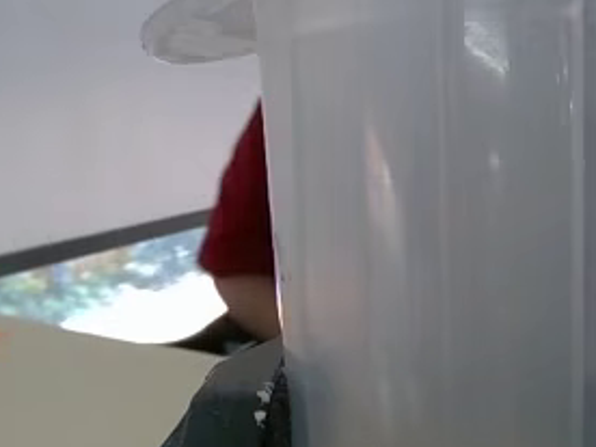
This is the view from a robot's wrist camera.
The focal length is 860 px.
The camera depth at pixel x=482, y=188 is 7.1 cm.
Seen from the camera, pixel x=521, y=206 lies at a depth of 7.1 cm.
The distance from the camera to pixel x=366, y=361 is 7.6 cm.
The distance from the camera to pixel x=329, y=402 is 7.9 cm.
The distance from the camera to pixel x=376, y=39 is 7.3 cm.
